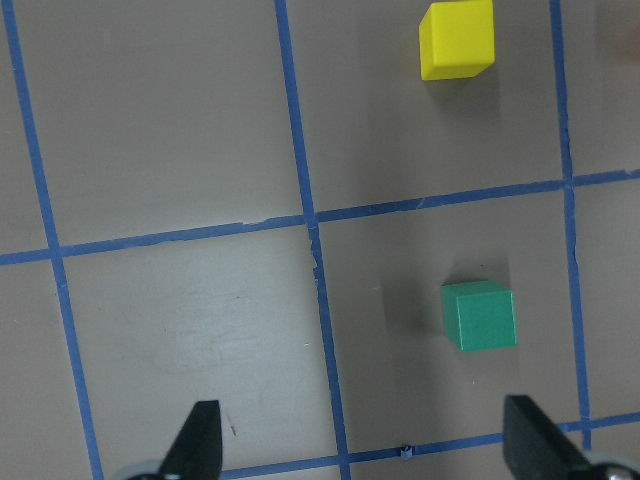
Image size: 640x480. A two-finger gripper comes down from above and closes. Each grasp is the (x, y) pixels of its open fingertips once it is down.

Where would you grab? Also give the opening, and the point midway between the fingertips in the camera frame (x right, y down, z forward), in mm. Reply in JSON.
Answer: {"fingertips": [[426, 316], [523, 307]], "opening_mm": 88, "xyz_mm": [138, 64, 420]}

